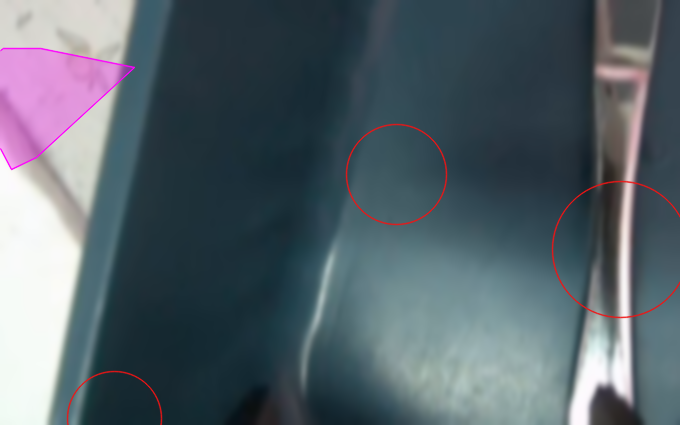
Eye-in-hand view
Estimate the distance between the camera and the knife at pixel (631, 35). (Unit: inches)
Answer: 4.6 inches
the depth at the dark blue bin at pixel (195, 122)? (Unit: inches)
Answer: 3.7 inches
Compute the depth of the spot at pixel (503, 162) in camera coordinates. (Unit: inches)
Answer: 5.3 inches
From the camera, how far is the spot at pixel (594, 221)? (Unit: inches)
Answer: 5.0 inches
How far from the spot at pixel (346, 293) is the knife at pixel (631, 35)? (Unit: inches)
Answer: 3.6 inches
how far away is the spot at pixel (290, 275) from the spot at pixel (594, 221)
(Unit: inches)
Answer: 2.9 inches
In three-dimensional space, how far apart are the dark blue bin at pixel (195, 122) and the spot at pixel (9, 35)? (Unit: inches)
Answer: 4.3 inches
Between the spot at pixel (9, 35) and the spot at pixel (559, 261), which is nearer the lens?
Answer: The spot at pixel (559, 261)
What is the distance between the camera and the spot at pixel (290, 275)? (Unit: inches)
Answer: 6.0 inches
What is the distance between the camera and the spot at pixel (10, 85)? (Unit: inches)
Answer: 7.0 inches
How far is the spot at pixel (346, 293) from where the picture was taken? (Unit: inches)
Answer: 6.2 inches
